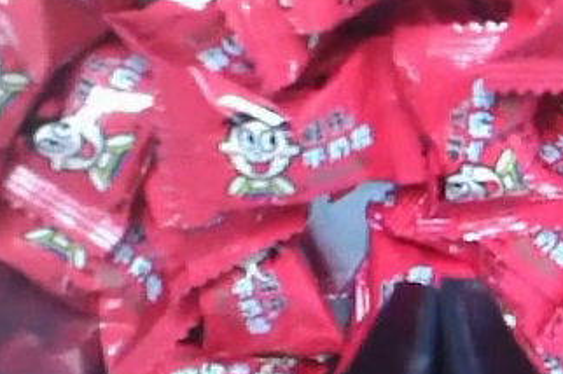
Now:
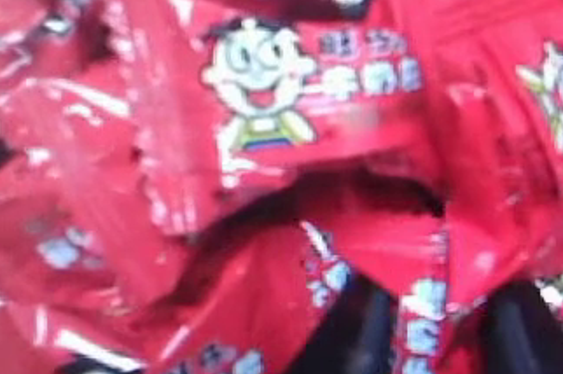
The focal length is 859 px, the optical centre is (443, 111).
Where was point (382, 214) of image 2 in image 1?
[459, 26]
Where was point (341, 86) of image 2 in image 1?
out of view
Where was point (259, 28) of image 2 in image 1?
out of view
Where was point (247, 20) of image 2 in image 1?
out of view
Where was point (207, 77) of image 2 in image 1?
out of view
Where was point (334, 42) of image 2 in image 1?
out of view
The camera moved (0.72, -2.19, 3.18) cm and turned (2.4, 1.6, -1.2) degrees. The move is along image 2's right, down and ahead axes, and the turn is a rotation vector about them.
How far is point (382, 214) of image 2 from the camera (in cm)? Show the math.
Same point in image 1: (459, 26)
Lens distortion: small
Corrected for the turn = (459, 26) rotated by (-2.4, -1.6, 1.2) degrees = (436, 62)
Parallax in y = 62 - 214 = -152 px
Pixels from centre = 62 - 111 = -49 px
Depth = (focal length * move down - pixels from centre * move ahead) / parallax = (859 * (-2.19) - (-49) * 3.18) / (-152) = (-1881.21 - (-155.82)) / (-152) = -1725.39 / (-152) = 11.4 cm
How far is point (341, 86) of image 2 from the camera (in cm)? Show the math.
Same point in image 1: out of view, so can't triangulate
Depth ≈ 10.0 cm
